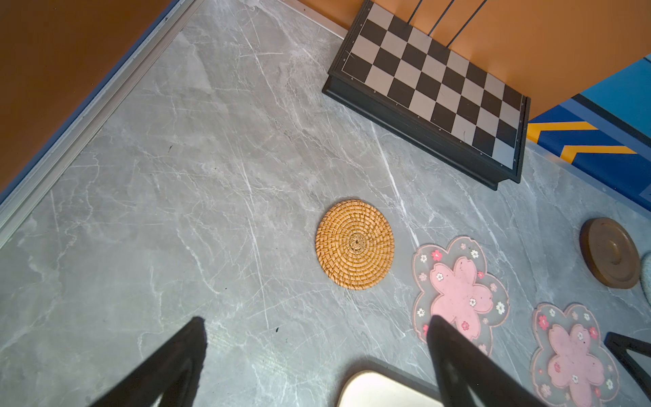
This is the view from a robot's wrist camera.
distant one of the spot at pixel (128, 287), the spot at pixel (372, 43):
The spot at pixel (372, 43).
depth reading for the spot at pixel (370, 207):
31 cm.
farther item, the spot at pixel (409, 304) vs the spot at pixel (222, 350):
The spot at pixel (409, 304).
